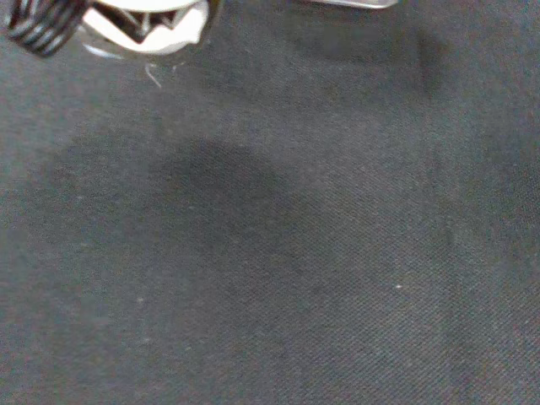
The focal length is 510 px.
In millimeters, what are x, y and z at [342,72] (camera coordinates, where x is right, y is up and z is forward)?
(21, 40, 157)

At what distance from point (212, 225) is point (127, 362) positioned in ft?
0.123

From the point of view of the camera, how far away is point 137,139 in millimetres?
140

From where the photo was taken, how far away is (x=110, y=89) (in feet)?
0.478

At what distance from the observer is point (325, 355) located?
0.120 metres

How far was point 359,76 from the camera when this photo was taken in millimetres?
157

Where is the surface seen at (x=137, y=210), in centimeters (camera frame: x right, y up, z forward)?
(-3.4, -0.2, 13.1)

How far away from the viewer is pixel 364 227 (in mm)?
135

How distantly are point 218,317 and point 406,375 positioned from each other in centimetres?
4.5

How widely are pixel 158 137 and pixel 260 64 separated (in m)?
0.039

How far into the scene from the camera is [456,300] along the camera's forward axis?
5.08 inches

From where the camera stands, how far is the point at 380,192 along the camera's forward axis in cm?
14.0

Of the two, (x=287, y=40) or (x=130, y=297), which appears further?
(x=287, y=40)

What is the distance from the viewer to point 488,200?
143mm

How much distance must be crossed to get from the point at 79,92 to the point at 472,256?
11.5 centimetres

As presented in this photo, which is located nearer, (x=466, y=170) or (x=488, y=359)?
(x=488, y=359)

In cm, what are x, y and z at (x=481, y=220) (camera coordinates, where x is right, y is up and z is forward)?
(5.6, -0.5, 14.0)

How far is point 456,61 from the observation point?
0.164 meters

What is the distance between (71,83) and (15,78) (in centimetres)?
1.5

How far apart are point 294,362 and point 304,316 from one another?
11 mm
